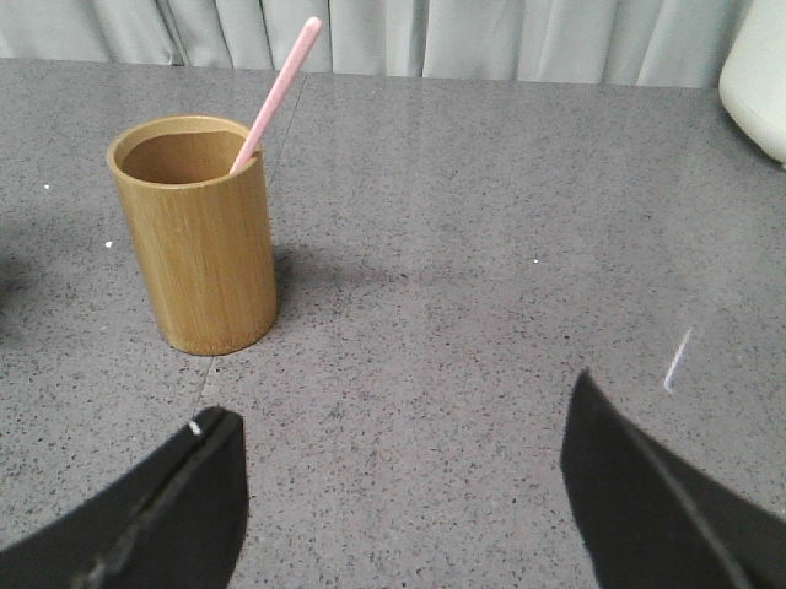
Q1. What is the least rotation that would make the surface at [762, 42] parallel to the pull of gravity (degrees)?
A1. 1 deg

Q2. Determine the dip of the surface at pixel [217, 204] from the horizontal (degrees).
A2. 90 deg

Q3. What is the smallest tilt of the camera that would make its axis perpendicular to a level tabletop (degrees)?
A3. 47 deg

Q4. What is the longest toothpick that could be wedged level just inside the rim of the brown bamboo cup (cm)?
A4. 7.7 centimetres

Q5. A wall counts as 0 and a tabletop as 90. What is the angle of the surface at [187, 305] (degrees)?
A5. 0 deg

